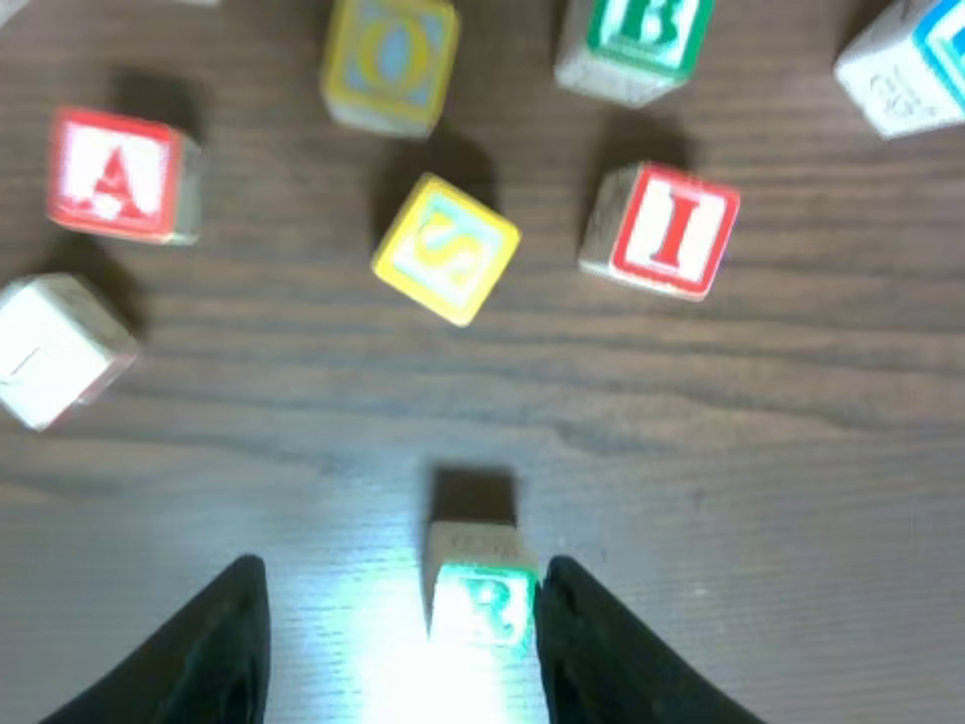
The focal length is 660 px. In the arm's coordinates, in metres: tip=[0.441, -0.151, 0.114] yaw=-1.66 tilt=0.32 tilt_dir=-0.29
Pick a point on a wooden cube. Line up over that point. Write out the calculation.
Wooden cube: at (391, 47)
Spot straight below the gripper: (372, 415)
Error right in the image ≈ 0.004 m
Error up in the image ≈ 0.103 m
Image right, in the arm's axes = (cos(yaw), sin(yaw)) = (cos(-1.66), sin(-1.66)) = (-0.089, -0.996)
Image up, in the arm's axes = (-sin(yaw), cos(yaw)) = (0.996, -0.089)
Move = error right * image right + error up * image up = 0.004 * (-0.089, -0.996) + 0.103 * (0.996, -0.089) = (0.102, -0.013) m
New position = tip + move = (0.441, -0.151) + (0.102, -0.013) = (0.543, -0.164) m
Distance to move = sqrt(0.102^2 + (-0.013)^2) = 0.103 m
Lined up already (within 0.02 m)? 0.103 >= 0.02, so no
